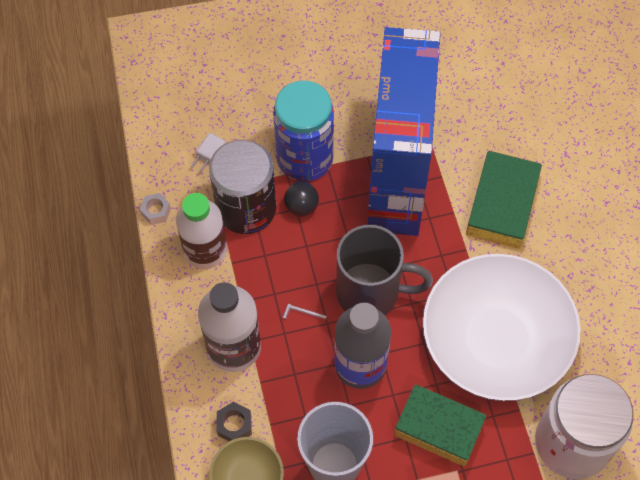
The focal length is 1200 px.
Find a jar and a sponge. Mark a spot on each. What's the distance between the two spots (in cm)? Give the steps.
Jar: at (304, 130), depth ≈ 137.8 cm
Sponge: at (504, 199), depth ≈ 144.2 cm
Offset in the image plane ≈ 25.2 cm
Depth offset = 144.2 - 137.8 = 6.4 cm
Distance = √(offset in the image plane² + depth offset²) = √(25.2² + 6.4²) = 26.0 cm
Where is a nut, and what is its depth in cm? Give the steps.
Pixel: (229, 412)
Edge pixels: (234, 402), (234, 438)
Apparent span = 438 - 402 = 36 px
Physical span ≈ 4.1 cm
Distance = focal length × physical span / apparent span = 1200 × 4.1 / 36 = 136.7 cm
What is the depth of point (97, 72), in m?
2.293
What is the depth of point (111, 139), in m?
2.230
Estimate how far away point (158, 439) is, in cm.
198.4
